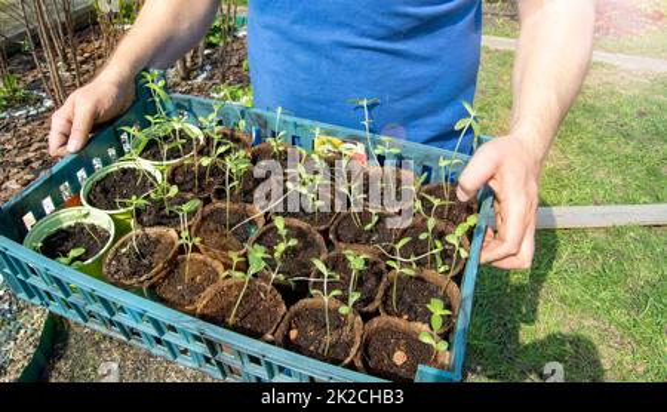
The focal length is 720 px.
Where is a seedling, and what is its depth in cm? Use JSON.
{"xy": [454, 160], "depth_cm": 71.7}
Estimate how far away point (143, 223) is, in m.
0.748
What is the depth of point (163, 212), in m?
0.759
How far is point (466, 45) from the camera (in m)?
0.743
